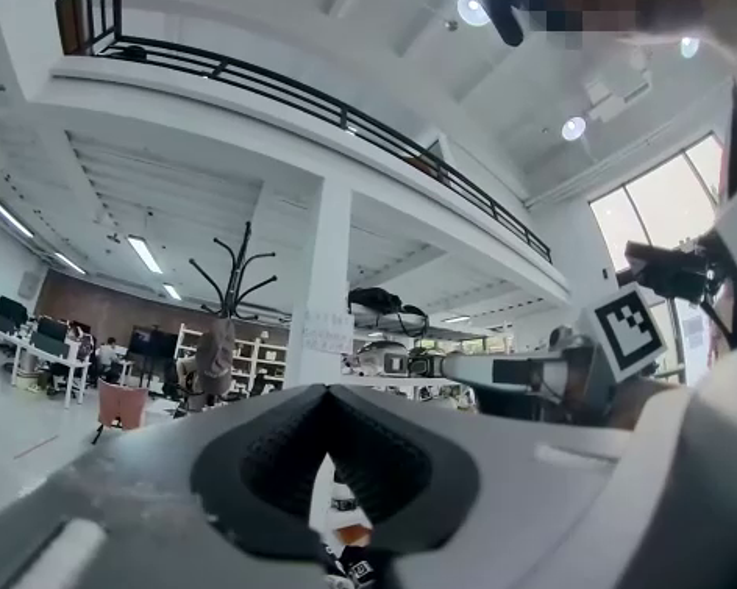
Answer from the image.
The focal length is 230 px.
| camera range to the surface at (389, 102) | 2.87m. |
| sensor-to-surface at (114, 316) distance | 3.14m. |
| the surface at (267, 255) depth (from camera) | 1.02m. |
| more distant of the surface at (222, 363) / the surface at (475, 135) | The surface at (475, 135). |
